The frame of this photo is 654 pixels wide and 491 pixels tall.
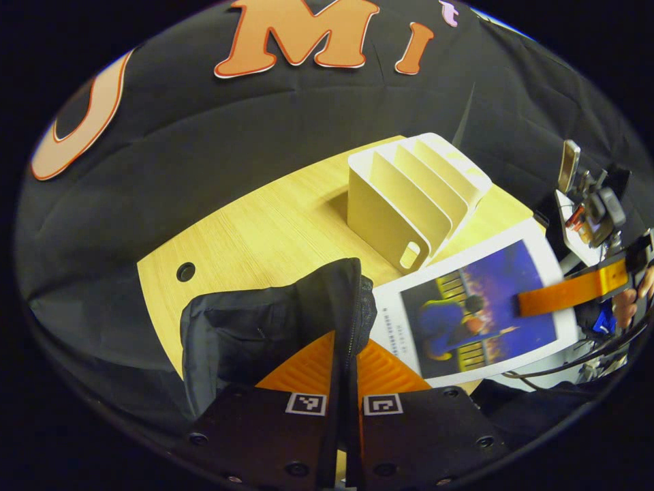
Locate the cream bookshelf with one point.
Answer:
(408, 198)

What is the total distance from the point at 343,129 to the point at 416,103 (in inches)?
11.45

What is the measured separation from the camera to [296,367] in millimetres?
93

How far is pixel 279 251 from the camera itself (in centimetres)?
45.6

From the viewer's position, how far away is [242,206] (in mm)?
548

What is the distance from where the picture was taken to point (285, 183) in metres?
0.599

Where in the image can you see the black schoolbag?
(258, 327)

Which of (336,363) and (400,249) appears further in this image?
(400,249)

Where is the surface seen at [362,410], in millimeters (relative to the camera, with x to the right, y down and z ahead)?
(12, 69, 58)

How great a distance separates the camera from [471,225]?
1.640ft

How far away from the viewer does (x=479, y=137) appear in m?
0.657

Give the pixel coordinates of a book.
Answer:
(483, 310)

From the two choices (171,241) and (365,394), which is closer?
(365,394)

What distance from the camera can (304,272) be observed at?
0.423 metres

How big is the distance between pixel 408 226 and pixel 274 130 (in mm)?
411

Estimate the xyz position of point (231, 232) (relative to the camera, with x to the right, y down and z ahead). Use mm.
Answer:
(-232, -36, 491)

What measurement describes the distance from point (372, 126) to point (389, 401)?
0.788 metres

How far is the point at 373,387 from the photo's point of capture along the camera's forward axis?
0.076 m

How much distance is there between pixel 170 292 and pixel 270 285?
248 millimetres

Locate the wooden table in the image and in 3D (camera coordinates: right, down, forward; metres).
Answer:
(258, 225), at (-0.165, -0.055, 0.504)

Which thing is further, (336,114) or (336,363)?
(336,114)
